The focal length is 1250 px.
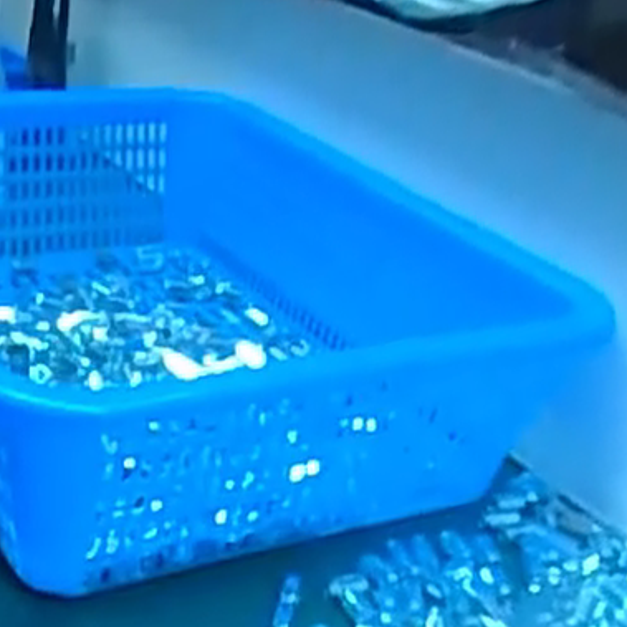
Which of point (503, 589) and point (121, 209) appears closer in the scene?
point (503, 589)

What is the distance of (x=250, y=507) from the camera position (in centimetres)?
62.9

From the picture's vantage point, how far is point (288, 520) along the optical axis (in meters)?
0.651

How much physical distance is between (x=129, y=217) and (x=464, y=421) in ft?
1.413

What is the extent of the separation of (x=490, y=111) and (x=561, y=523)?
635 mm

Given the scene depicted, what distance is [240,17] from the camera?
1.164 m

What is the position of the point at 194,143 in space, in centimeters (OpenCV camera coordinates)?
(-9.4, -13.5, 97.9)

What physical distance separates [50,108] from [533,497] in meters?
0.437

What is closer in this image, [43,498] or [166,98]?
[43,498]

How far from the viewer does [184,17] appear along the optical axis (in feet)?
3.816

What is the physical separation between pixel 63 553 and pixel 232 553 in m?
0.098

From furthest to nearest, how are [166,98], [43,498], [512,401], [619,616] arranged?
1. [166,98]
2. [512,401]
3. [619,616]
4. [43,498]

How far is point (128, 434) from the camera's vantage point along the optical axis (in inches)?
20.34

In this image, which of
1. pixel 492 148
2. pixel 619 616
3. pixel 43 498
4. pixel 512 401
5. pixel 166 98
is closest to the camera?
pixel 43 498

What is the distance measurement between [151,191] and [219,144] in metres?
0.083

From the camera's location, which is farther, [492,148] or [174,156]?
[492,148]

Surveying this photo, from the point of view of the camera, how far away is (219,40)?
119.5 centimetres

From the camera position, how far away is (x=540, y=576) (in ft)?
2.174

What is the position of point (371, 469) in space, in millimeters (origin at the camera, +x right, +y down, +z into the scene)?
(30, 83, 682)

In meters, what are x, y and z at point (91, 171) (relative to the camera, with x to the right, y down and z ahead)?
(-0.174, -0.112, 0.970)

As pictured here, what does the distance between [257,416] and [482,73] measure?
0.706 meters

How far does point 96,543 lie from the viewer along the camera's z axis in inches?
22.40

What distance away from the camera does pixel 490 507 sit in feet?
2.374
